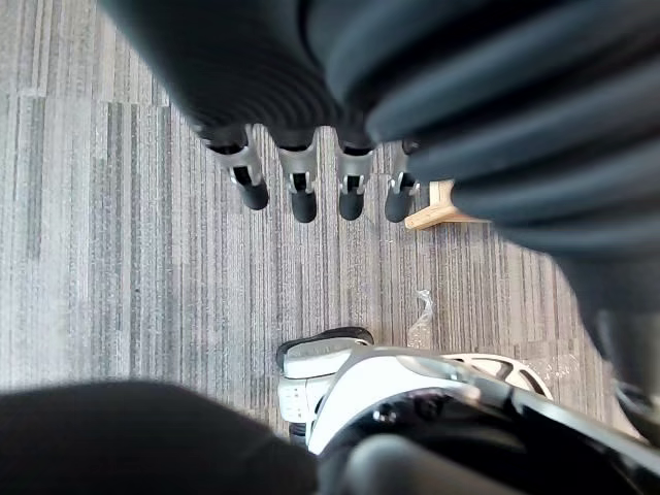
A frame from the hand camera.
From the lens, the surface at x=335, y=281 is about 0.565 metres away.
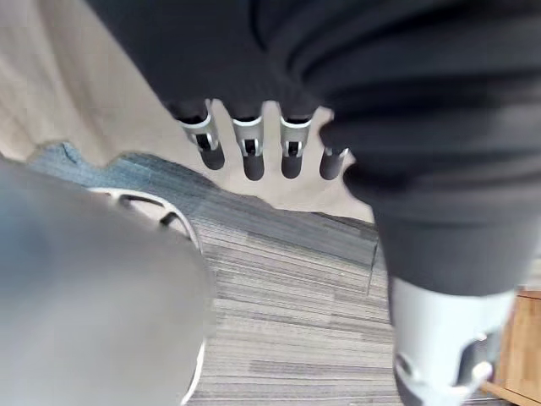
From the lens, the surface at x=297, y=377 is about 0.605 metres away.
